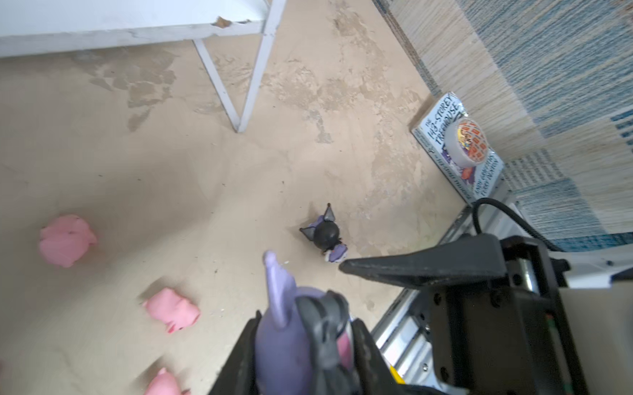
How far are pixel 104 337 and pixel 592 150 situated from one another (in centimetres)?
74.5

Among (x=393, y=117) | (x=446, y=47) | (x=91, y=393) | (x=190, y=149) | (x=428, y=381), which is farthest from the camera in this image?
(x=446, y=47)

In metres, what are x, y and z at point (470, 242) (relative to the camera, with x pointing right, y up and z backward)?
(0.079, -0.022, -0.126)

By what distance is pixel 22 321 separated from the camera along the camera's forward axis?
7.84 inches

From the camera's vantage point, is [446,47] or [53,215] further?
[446,47]

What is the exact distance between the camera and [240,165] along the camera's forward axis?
0.315 meters

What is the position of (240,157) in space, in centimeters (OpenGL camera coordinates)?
(-10.1, 4.9, -31.7)

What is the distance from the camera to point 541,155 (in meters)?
0.496

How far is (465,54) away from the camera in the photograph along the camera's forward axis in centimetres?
51.0

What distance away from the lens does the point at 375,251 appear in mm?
368

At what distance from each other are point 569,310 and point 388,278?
0.265 ft

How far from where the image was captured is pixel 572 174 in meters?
0.476

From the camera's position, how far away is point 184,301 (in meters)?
0.230

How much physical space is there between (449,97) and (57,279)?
2.098 feet

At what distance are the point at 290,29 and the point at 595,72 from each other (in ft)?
1.630

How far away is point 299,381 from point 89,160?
30.7 centimetres

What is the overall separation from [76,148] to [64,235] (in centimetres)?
9.9

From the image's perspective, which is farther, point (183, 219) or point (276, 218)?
point (276, 218)

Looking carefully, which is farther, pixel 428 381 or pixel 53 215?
pixel 428 381

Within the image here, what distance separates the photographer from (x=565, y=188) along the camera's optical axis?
495 millimetres

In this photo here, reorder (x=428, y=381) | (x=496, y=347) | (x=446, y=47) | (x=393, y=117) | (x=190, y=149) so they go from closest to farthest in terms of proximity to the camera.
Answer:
(x=496, y=347), (x=190, y=149), (x=428, y=381), (x=393, y=117), (x=446, y=47)

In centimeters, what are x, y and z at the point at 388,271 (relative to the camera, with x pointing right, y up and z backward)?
(3.8, -3.7, -13.1)

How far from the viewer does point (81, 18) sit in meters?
0.129
